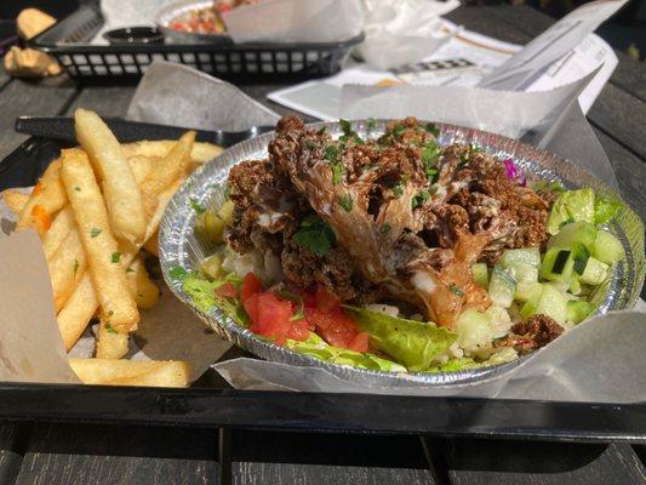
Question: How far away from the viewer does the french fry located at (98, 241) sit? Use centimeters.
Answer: About 31.5 cm.

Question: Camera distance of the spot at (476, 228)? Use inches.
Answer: About 11.3 in.

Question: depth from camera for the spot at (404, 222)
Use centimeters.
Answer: About 27.4 cm.

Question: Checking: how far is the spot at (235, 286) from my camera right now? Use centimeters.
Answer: About 31.3 cm.

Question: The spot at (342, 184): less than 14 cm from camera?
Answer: No.

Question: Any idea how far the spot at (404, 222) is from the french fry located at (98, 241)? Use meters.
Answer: About 0.124 m.

